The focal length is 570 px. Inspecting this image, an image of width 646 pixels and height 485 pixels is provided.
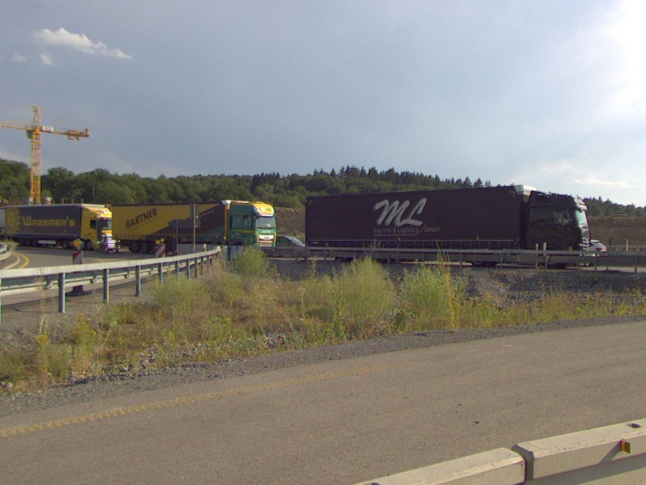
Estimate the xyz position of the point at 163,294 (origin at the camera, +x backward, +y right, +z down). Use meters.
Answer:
(-14.27, -4.00, 1.25)

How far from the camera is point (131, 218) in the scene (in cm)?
4731

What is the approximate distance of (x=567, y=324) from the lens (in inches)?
378

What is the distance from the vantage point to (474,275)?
2413cm

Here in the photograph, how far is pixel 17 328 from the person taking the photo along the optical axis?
33.5 feet

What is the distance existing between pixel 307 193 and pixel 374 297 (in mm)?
23579

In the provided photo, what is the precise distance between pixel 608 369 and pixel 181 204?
4006 centimetres

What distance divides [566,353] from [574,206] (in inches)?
906

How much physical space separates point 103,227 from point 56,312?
41.2 metres

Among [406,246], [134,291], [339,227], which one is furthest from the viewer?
[339,227]

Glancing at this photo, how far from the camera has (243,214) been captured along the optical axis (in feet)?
134

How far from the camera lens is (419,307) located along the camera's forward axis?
42.5 feet

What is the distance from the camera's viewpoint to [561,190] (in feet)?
92.7

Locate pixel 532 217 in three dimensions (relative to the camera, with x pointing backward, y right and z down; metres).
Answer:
(-29.08, 10.50, -1.18)

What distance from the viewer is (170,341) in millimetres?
11034

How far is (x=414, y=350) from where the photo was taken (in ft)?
23.8

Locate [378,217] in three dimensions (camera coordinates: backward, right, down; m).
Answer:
(-33.97, 3.29, -1.44)

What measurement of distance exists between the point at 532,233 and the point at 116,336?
23.3 metres

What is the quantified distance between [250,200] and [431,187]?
13755 millimetres

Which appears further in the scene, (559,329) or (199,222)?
(199,222)

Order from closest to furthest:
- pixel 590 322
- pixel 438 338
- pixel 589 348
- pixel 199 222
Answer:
pixel 589 348, pixel 438 338, pixel 590 322, pixel 199 222

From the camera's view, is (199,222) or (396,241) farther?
(199,222)
